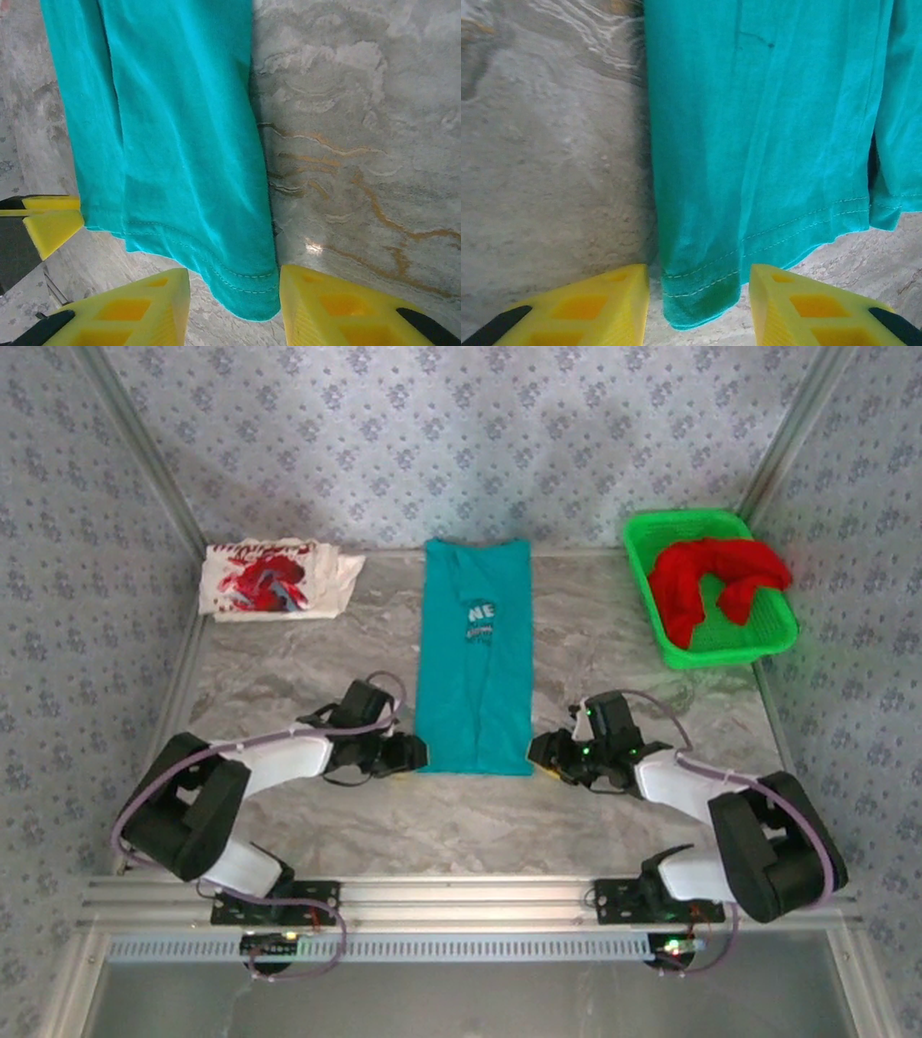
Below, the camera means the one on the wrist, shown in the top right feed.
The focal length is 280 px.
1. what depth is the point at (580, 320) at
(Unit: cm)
It's roughly 6.1cm from the lens.
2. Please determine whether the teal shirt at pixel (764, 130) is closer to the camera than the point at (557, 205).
nope
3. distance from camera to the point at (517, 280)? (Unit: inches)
2.9in from the camera.
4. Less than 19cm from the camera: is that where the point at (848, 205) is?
yep
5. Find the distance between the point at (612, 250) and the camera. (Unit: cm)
Around 8.7cm.
